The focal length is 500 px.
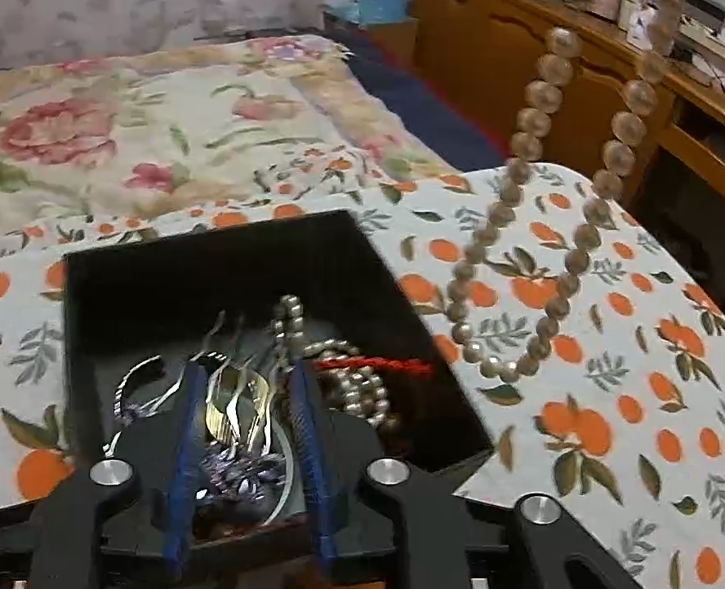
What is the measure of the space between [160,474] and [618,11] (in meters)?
1.817

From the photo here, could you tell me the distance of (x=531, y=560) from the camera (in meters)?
0.061

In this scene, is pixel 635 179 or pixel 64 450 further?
pixel 635 179

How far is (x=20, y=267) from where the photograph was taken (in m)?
0.235

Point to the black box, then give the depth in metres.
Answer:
(415,328), 0.194 metres

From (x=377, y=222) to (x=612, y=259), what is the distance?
188 mm

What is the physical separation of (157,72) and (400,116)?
1.948 ft

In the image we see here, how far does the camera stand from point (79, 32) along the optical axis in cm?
150.4

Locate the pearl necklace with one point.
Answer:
(526,144)

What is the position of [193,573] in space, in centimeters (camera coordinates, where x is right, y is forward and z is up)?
(-5.0, 13.9, -9.3)

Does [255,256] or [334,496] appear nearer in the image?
[334,496]

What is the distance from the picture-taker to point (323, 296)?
245 mm

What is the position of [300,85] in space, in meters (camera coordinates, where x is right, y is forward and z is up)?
(-0.134, 1.107, 0.492)

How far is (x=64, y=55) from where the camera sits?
1.532 metres

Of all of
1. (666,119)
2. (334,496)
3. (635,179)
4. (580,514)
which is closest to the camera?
(334,496)

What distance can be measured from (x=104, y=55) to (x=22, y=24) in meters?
0.370

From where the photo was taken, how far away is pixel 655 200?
52.15 inches

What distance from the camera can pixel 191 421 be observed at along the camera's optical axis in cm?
9.0

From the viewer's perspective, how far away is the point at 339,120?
998 mm
